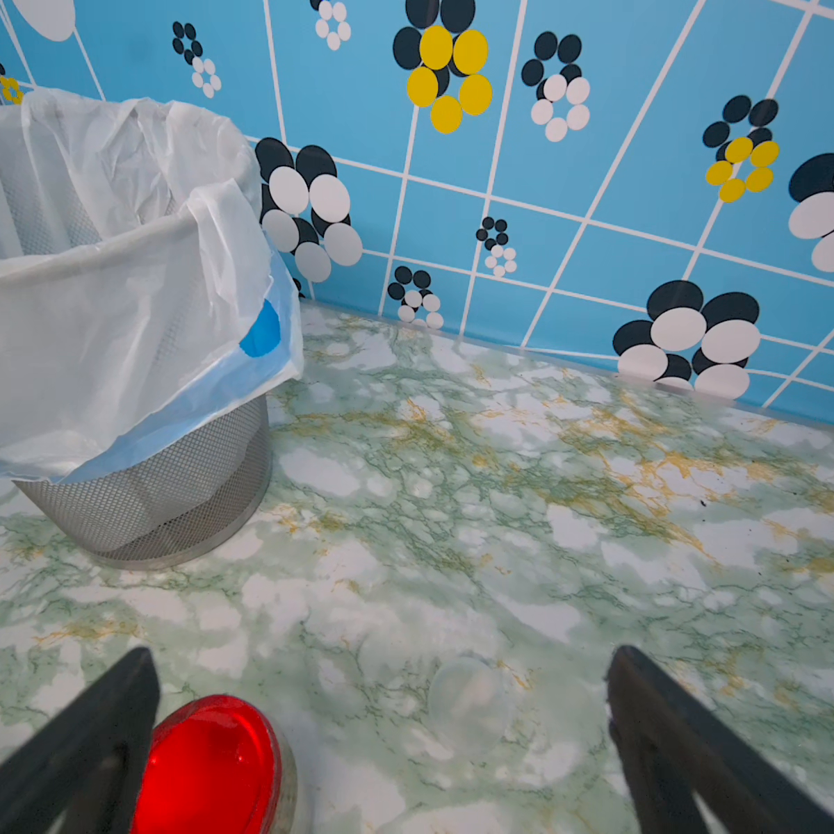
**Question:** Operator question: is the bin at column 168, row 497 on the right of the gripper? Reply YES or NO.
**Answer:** NO.

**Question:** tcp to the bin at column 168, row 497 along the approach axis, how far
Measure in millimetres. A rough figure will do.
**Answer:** 212 mm.

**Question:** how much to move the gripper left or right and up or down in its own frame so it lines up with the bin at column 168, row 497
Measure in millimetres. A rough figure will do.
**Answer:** 150 mm to the left, 118 mm down.

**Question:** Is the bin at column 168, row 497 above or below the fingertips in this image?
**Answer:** Above.

